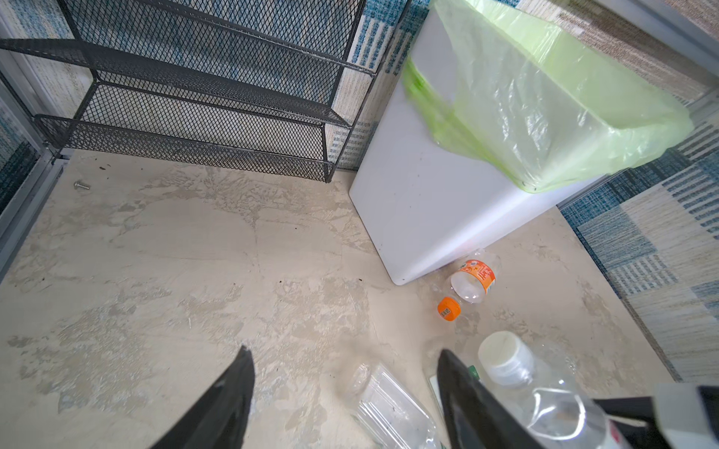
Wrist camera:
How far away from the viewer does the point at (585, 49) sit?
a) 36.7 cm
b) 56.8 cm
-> a
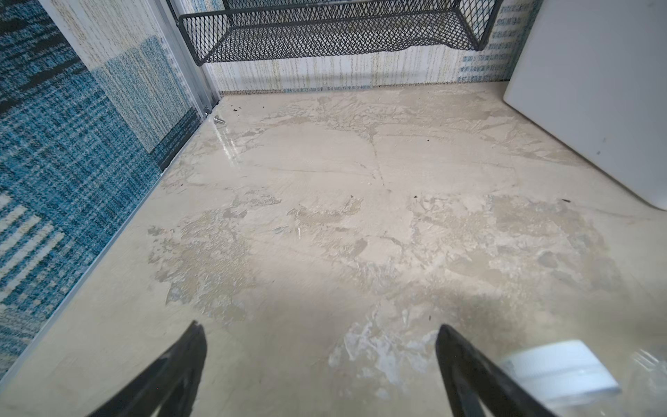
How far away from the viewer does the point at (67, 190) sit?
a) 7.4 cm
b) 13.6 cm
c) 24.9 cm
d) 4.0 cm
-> c
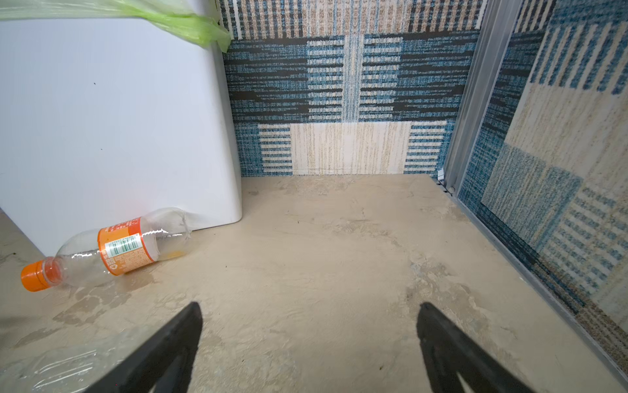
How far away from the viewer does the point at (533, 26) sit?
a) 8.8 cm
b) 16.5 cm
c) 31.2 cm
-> c
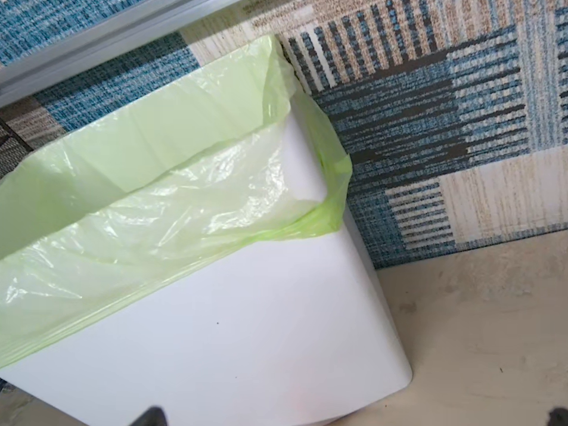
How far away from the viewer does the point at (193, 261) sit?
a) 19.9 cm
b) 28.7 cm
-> b
